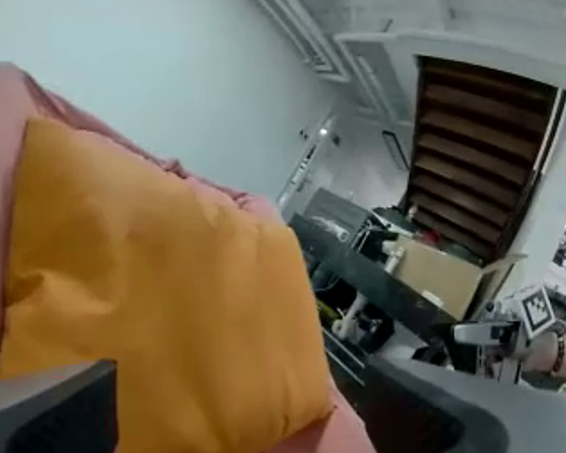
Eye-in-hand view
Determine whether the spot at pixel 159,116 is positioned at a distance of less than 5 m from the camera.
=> Yes
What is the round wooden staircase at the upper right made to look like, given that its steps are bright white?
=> The slats there are dark brown, not white.
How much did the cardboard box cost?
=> The photo can't show its price.
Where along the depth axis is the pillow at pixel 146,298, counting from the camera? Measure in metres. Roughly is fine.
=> 0.2 m
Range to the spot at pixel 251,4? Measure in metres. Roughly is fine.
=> 2.3 m
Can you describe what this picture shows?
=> A tilted view of a cluttered room shows a large orange pillow against pink fabric, with a dark table holding equipment and a cardboard box, and gripper fingers at the bottom edge.
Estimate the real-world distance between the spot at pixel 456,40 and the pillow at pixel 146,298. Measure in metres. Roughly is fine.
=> 2.6 m
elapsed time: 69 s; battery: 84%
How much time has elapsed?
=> The elapsed time is 69 seconds.
